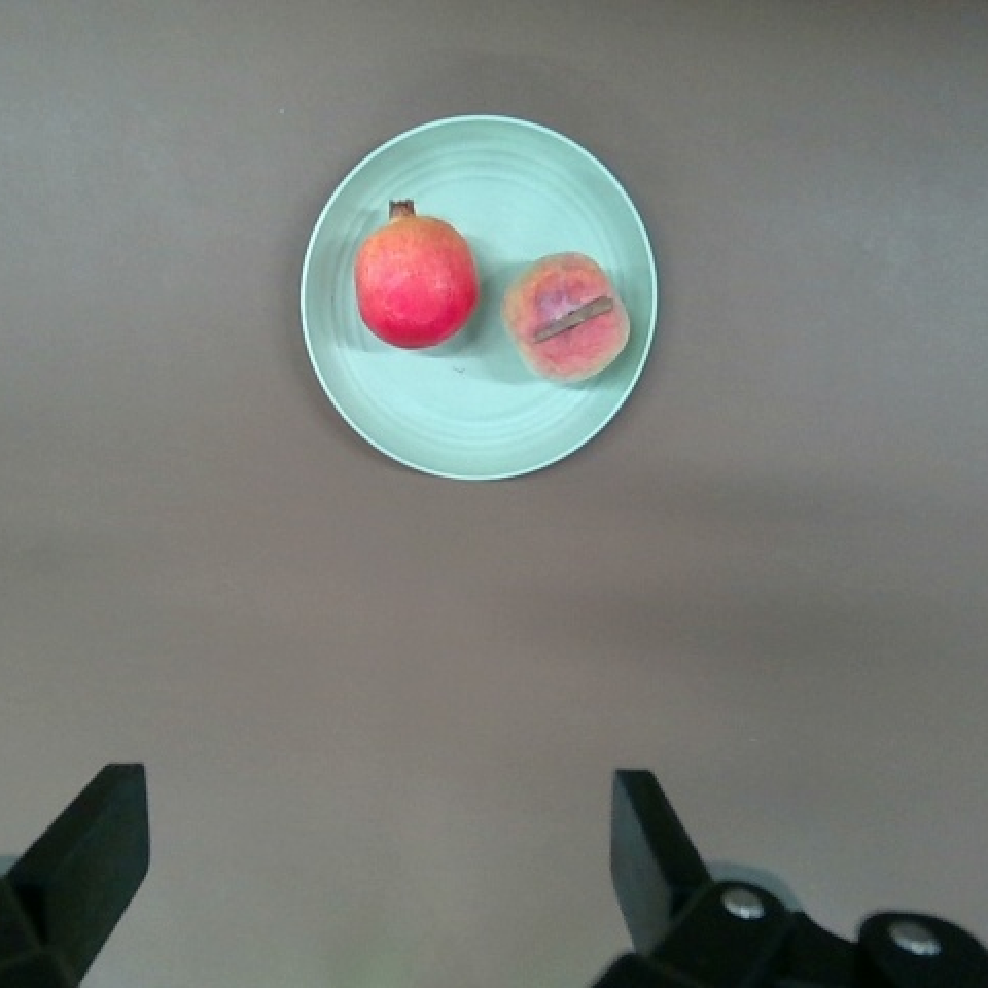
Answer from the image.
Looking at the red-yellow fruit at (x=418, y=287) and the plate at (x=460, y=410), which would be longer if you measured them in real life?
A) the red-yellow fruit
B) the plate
B
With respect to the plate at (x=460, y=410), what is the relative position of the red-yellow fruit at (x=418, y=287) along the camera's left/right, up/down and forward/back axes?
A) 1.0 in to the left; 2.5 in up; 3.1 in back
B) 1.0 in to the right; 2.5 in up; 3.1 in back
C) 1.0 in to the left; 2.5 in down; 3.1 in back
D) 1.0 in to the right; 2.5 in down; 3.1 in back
A
